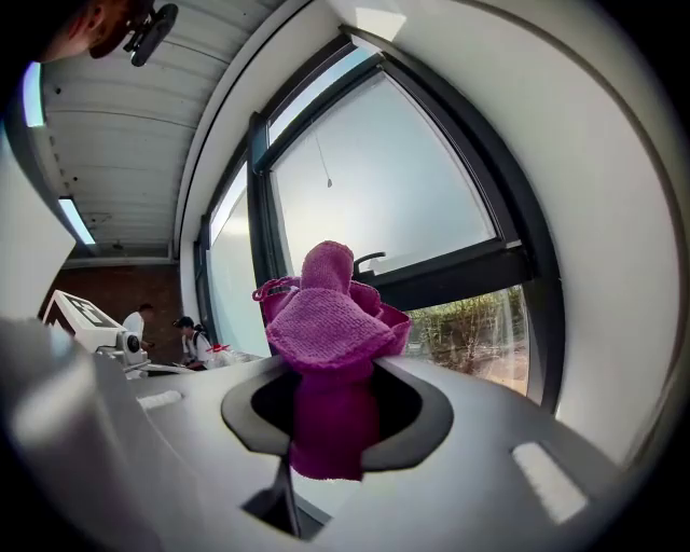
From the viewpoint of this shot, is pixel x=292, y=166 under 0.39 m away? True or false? false
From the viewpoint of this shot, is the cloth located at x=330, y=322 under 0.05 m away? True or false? false
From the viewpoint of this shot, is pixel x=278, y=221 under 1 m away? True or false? true
